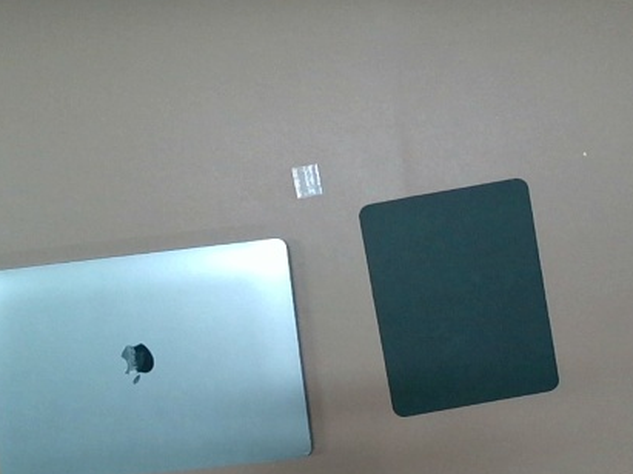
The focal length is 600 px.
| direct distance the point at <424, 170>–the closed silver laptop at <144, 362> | 32cm |
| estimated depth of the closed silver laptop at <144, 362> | 58cm |
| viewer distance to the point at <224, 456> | 57cm |
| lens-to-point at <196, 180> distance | 59cm |
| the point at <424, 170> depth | 57cm |
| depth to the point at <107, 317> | 58cm |
